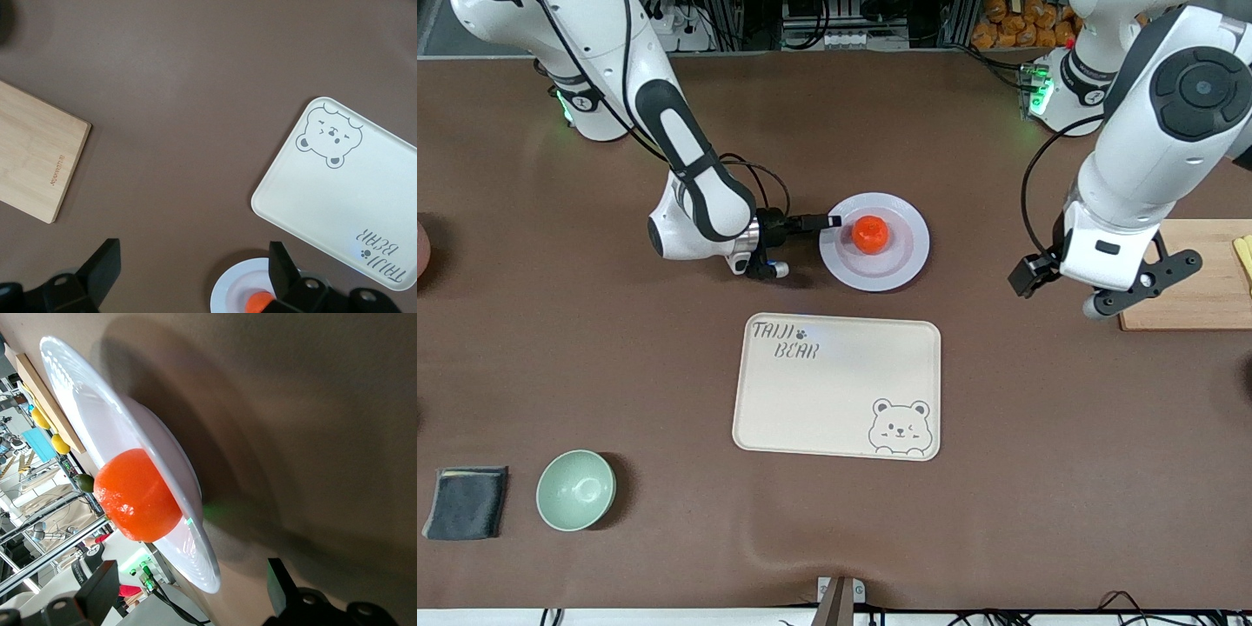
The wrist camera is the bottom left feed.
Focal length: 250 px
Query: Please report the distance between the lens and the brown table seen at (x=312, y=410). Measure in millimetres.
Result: 82
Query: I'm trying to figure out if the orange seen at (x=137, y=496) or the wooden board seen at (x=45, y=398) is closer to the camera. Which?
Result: orange
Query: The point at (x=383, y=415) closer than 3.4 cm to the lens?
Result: no
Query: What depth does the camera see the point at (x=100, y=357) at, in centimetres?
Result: 20.1
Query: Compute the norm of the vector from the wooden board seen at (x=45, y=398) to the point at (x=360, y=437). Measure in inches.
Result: 25.9
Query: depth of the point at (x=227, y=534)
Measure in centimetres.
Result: 20.0
